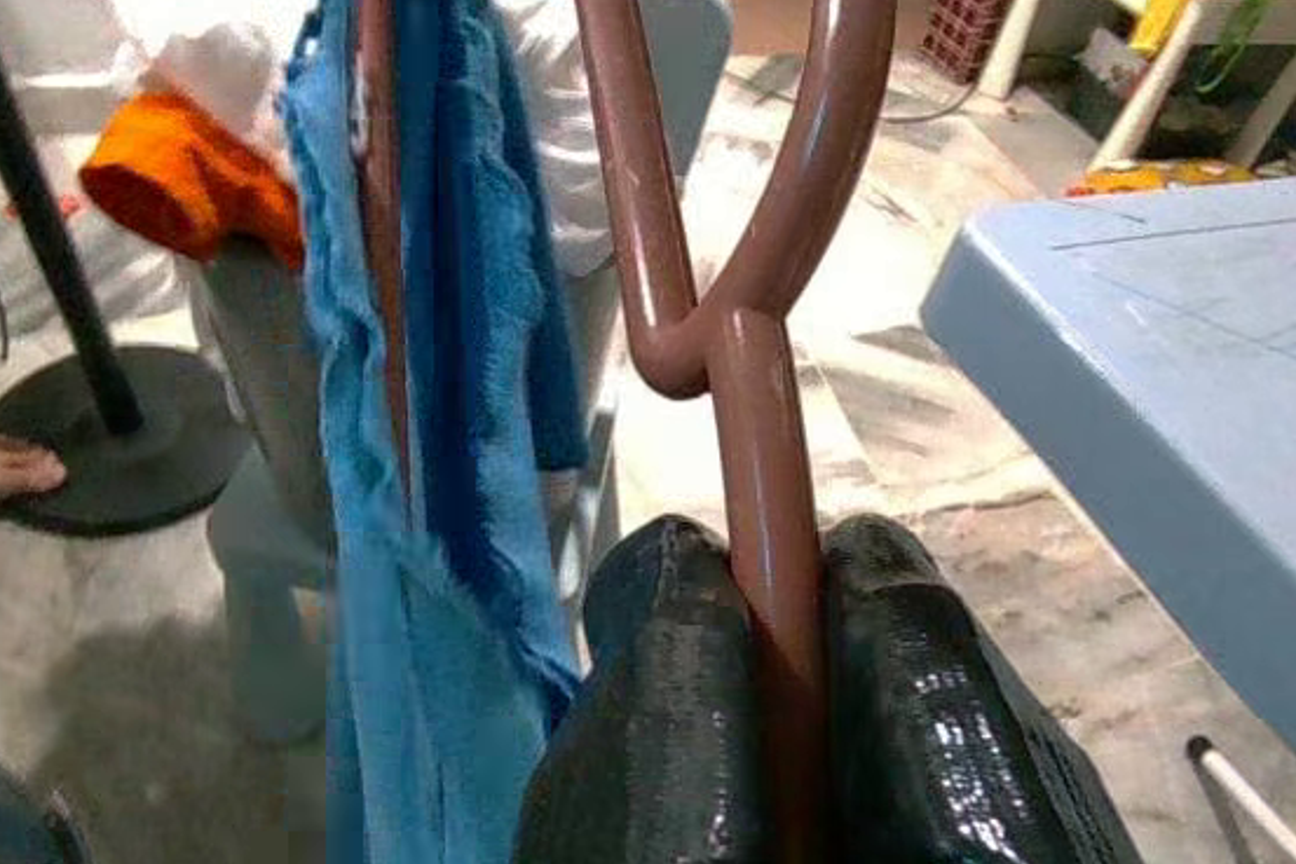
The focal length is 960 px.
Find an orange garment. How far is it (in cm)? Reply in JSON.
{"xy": [167, 169], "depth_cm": 43.7}
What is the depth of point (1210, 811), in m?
1.06
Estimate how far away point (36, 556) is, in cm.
103.1
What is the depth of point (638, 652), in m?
0.07
